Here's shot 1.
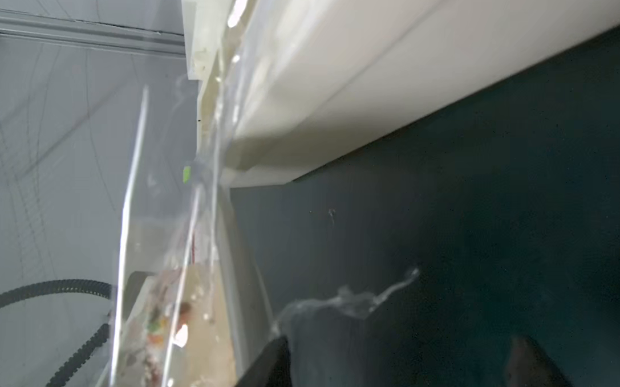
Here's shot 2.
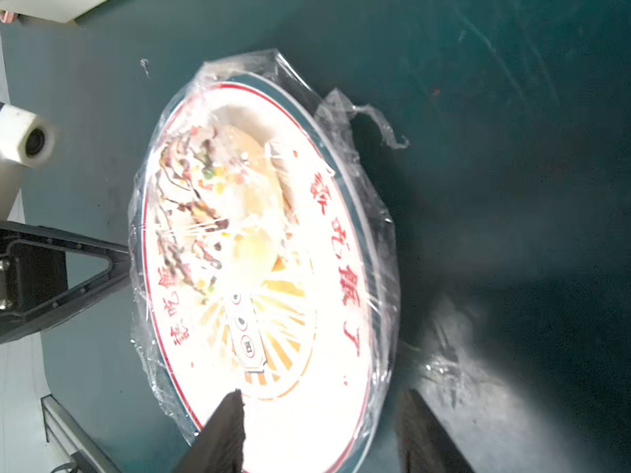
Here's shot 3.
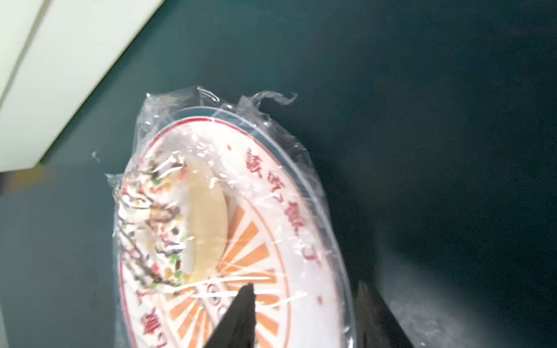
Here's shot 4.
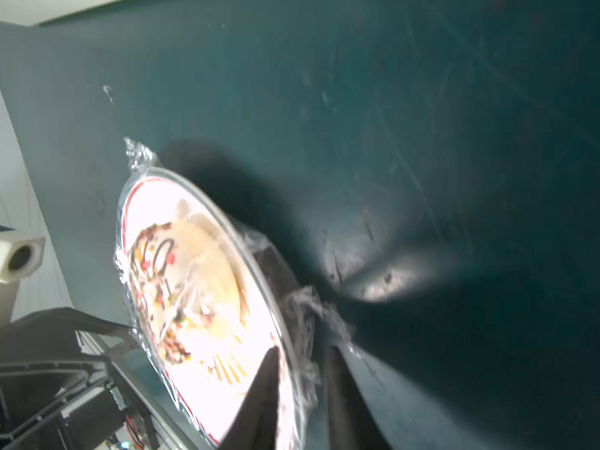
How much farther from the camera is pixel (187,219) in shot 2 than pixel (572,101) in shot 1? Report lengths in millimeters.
83 mm
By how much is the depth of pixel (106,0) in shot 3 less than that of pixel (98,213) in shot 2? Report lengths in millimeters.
147 mm
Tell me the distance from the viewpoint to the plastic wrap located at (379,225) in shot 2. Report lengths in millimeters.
117 mm
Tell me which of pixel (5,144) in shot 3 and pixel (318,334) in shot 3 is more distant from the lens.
pixel (5,144) in shot 3
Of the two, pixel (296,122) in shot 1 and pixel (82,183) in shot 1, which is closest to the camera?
pixel (296,122) in shot 1
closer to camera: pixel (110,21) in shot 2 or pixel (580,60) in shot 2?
pixel (580,60) in shot 2
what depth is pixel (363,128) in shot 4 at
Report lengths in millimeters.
82 mm
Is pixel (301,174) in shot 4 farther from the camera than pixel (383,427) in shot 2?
no
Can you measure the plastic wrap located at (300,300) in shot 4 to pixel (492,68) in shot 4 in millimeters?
93 mm
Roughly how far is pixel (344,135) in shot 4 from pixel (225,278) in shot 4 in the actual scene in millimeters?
73 mm
